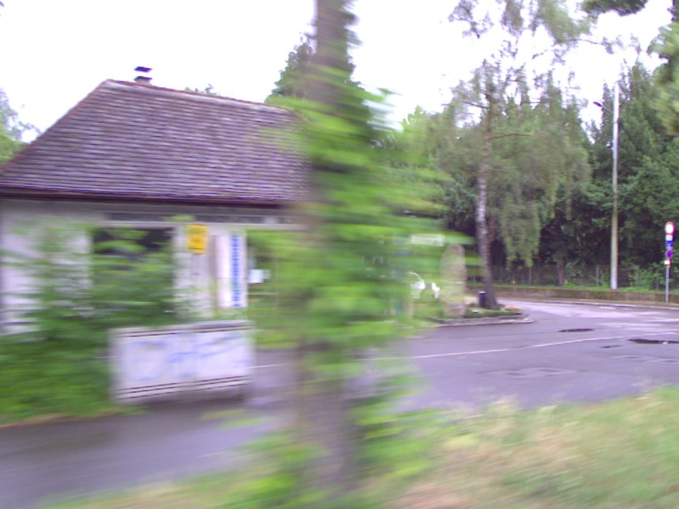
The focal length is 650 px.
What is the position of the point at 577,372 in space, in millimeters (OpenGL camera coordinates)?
(3540, -1679, -9289)

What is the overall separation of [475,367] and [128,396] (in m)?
5.32

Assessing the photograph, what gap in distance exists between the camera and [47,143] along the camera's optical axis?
14.5 m

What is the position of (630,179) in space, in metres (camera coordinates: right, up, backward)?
(15.02, 3.75, -32.46)

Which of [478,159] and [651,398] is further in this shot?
[478,159]

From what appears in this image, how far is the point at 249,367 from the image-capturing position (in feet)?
24.5

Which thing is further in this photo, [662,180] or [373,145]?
[662,180]

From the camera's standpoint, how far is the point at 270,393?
8.02 metres

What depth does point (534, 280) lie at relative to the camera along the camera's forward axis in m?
41.1

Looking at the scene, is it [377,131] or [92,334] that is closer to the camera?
[377,131]

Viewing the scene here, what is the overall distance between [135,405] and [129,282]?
142cm

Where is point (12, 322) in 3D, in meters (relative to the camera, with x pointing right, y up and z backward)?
(-3.12, -0.65, -6.71)

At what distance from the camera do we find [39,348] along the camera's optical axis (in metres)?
6.60

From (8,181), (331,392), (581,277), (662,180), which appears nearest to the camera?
(331,392)

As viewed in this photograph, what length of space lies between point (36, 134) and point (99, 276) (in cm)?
854

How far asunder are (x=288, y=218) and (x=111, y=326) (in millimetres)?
9766

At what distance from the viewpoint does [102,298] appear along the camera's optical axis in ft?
22.9

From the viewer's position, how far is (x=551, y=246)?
39.7 metres

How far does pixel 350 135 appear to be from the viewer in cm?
318

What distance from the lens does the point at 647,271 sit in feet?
104

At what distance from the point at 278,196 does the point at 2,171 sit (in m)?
5.54

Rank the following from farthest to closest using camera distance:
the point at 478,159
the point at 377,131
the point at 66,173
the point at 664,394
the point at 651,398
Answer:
1. the point at 478,159
2. the point at 66,173
3. the point at 664,394
4. the point at 651,398
5. the point at 377,131

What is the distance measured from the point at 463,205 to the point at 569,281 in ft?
26.1
